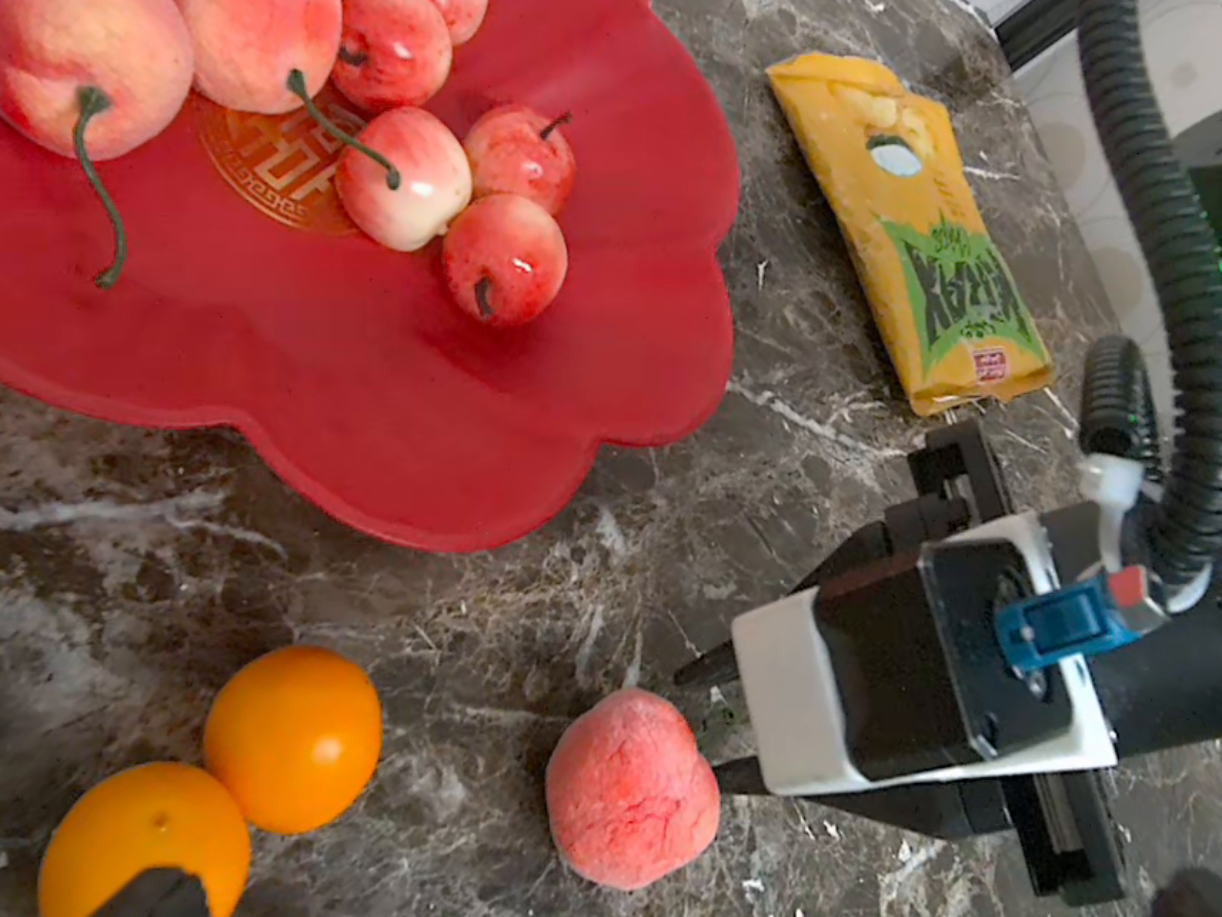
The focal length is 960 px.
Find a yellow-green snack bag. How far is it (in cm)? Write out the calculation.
Pixel: (872, 132)
Opposite edges: (841, 58), (987, 395)
Size in the image = sqrt((987 - 841)^2 + (395 - 58)^2) = 367 px
True size ≈ 18.3 cm
Distance from the camera = focal length * true size / size in the image = 960 * 18.3 / 367 = 47.9 cm
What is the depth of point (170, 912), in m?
0.088
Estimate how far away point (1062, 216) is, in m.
0.700
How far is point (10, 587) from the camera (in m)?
0.188
